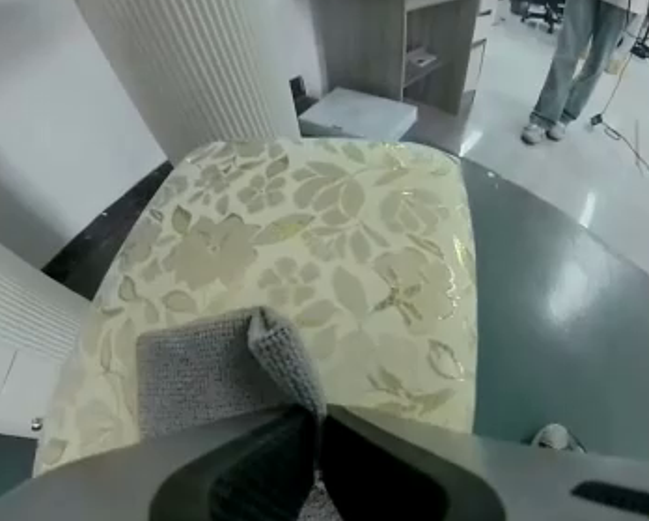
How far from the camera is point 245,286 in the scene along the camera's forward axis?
14.9cm

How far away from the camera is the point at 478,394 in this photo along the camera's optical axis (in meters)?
0.459

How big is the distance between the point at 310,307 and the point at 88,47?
875mm

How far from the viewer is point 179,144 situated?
0.437 meters

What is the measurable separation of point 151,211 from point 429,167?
209 millimetres

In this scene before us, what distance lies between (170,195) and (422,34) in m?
1.587

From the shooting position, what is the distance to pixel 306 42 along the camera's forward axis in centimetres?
94.0

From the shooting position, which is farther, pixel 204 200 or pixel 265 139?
pixel 265 139

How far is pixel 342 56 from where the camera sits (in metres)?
0.939

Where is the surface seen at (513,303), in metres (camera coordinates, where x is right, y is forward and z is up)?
(0.404, 0.537, -0.090)

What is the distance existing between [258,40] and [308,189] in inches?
14.19

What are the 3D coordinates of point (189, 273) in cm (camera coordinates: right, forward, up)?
(-8.1, 15.9, -0.8)

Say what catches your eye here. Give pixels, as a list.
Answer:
- grey cloth (198, 370)

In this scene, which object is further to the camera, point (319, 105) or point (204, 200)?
point (319, 105)

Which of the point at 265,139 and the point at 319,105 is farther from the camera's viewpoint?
the point at 319,105

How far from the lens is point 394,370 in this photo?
0.391ft

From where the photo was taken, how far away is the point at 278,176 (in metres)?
0.193

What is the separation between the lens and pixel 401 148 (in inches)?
7.74
